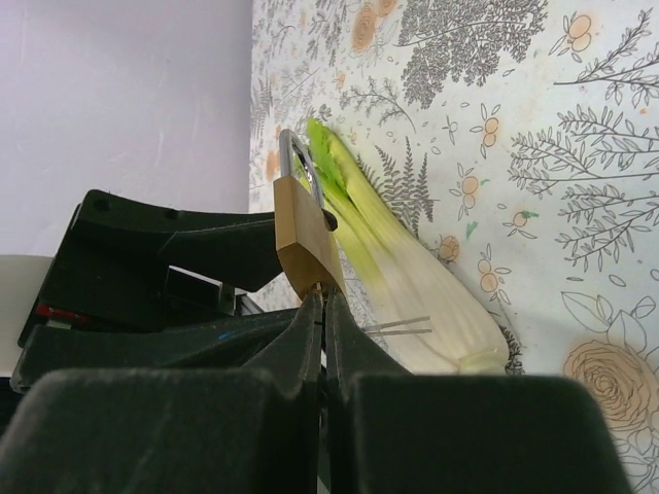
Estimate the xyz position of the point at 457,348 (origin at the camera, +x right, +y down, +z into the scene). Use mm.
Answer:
(66, 50, 209)

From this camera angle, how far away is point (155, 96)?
0.671m

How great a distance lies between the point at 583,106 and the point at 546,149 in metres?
0.025

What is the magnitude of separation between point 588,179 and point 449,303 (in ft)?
0.302

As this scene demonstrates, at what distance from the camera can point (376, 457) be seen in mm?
31

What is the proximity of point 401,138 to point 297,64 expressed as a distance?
0.832 feet

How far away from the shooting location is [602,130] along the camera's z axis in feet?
0.582

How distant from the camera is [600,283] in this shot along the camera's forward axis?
18.0cm

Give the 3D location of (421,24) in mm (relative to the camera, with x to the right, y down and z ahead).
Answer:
(65, -162, 286)

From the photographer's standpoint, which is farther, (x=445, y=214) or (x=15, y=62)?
(x=15, y=62)

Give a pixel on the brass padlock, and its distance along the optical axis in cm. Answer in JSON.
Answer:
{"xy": [301, 237], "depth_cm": 15.1}

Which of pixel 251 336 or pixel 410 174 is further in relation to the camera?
pixel 410 174

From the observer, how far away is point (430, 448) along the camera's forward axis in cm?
3.1

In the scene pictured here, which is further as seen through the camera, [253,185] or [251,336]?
[253,185]

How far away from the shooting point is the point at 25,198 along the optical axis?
2.012ft

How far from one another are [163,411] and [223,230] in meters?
0.167

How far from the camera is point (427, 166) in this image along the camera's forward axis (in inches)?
11.17

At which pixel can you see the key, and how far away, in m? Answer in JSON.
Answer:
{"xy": [320, 287], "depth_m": 0.158}

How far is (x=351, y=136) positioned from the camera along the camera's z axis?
0.379 meters
